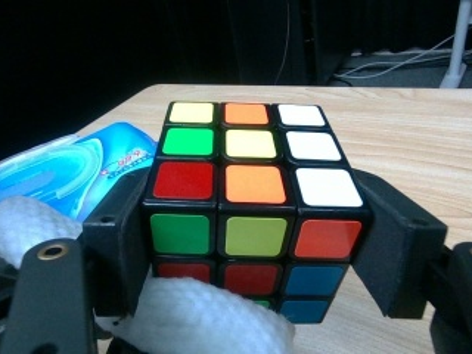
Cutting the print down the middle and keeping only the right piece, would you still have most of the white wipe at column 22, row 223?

No

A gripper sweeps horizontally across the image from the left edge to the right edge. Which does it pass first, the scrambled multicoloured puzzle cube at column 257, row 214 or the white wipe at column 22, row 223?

The white wipe

